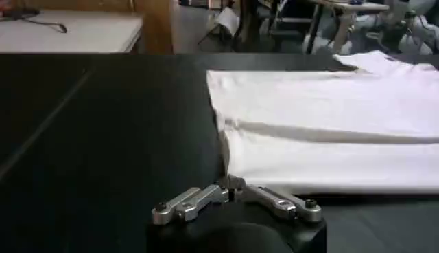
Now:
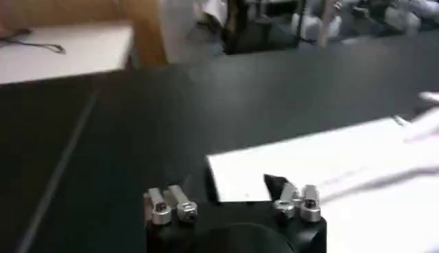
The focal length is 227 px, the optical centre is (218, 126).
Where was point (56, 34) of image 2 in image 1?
[64, 16]
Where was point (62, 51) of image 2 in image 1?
[66, 31]
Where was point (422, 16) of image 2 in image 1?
[435, 46]
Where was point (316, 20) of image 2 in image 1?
[327, 43]
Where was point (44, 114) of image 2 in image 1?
[31, 84]
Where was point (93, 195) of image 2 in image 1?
[65, 172]
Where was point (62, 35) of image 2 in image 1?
[69, 18]
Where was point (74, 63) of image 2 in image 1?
[76, 43]
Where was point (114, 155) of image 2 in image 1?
[98, 131]
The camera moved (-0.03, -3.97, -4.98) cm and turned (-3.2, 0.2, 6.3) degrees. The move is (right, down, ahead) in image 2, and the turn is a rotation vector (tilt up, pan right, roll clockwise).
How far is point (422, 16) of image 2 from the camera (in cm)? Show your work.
In image 1: (435, 46)
Lens distortion: small
Without the rotation = (435, 46) rotated by (3.2, -0.2, -6.3) degrees = (428, 8)
Disparity in y = 8 - 16 = -8 px, too small to triangulate
Estimated depth ≈ 163.0 cm
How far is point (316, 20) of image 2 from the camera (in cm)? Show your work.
In image 1: (327, 43)
Lens distortion: small
Without the rotation = (327, 43) rotated by (3.2, -0.2, -6.3) degrees = (318, 17)
Disparity in y = 17 - 20 = -3 px, too small to triangulate
Estimated depth ≈ 273.3 cm
